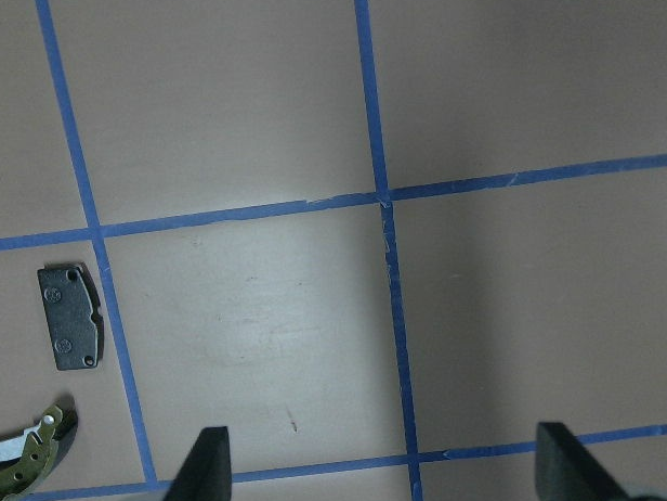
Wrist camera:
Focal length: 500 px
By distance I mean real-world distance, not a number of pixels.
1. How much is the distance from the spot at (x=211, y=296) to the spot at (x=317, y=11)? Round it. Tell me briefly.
Looks like 10 inches.
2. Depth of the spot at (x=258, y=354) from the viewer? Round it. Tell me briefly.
17 inches from the camera.
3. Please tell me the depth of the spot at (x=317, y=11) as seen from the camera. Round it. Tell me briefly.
Looks like 15 inches.
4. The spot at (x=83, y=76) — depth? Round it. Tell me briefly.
It's about 16 inches away.
